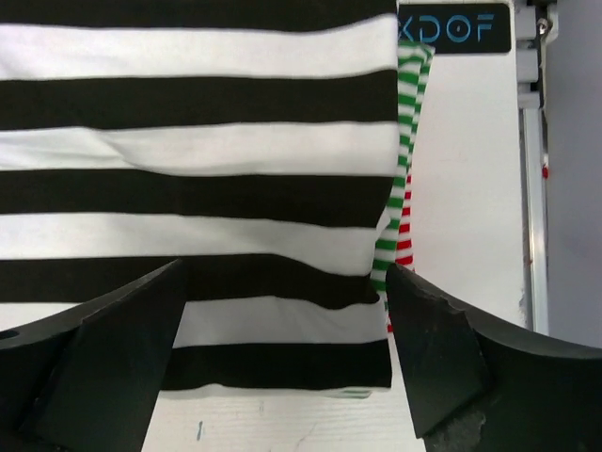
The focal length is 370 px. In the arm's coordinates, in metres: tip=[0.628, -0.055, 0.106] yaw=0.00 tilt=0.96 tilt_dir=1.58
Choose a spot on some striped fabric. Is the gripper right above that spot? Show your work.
Striped fabric: at (199, 131)
Spot straight below the gripper: (289, 269)
Gap right in the image ≈ -0.045 m
Gap up in the image ≈ 0.068 m
Image right, in the arm's axes = (cos(yaw), sin(yaw)) = (cos(0.00), sin(0.00)) = (1.000, 0.000)
Image up, in the arm's axes = (-sin(yaw), cos(yaw)) = (0.000, 1.000)
Move = gap right · image right + gap up · image up = -0.045 · (1.000, 0.000) + 0.068 · (0.000, 1.000) = (-0.045, 0.068) m
New position = tip + move = (0.628, -0.055) + (-0.045, 0.068) = (0.583, 0.013) m
Distance to move = √((-0.045)² + 0.068²) = 0.082 m
Lined up (within 0.02 m)? 0.082 ≥ 0.02, so no
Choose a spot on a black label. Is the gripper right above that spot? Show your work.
Black label: at (452, 27)
Spot straight below the gripper: (289, 269)
Gap right in the image ≈ 0.101 m
Gap up in the image ≈ 0.154 m
Image right, in the arm's axes = (cos(yaw), sin(yaw)) = (cos(0.00), sin(0.00)) = (1.000, 0.000)
Image up, in the arm's axes = (-sin(yaw), cos(yaw)) = (0.000, 1.000)
Move = gap right · image right + gap up · image up = 0.101 · (1.000, 0.000) + 0.154 · (0.000, 1.000) = (0.101, 0.154) m
New position = tip + move = (0.628, -0.055) + (0.101, 0.154) = (0.729, 0.099) m
Distance to move = √(0.101² + 0.154²) = 0.184 m
Lined up (within 0.02 m)? 0.184 ≥ 0.02, so no
